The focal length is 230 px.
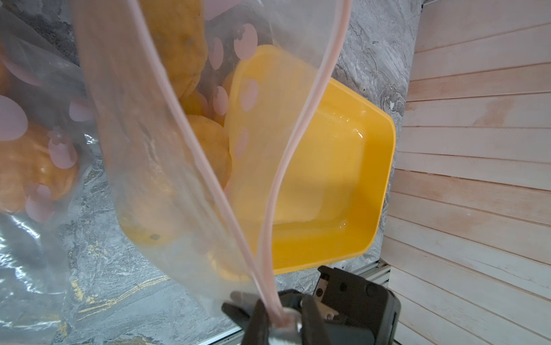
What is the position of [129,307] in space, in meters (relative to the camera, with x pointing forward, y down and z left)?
(0.259, 0.144, 0.164)

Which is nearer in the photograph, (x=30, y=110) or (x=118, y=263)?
(x=30, y=110)

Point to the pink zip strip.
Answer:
(215, 184)

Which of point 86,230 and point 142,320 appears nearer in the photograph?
point 86,230

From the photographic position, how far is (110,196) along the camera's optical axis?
23.3 cm

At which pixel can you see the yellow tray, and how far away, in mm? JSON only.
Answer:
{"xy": [335, 180], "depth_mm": 434}

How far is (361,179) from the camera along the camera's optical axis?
45.7 cm

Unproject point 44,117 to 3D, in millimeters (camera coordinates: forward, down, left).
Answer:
(161, -35, 156)

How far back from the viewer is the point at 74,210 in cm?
21.9

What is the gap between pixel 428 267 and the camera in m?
0.586

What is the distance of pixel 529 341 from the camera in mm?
439

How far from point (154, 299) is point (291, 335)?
26.8cm

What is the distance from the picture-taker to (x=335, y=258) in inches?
14.22

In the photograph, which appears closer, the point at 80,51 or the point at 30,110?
the point at 30,110

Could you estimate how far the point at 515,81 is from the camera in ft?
1.509

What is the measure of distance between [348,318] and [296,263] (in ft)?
0.611

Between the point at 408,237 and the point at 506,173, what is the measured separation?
26.1 centimetres

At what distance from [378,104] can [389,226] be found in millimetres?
363

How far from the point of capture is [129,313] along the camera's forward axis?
0.260 metres
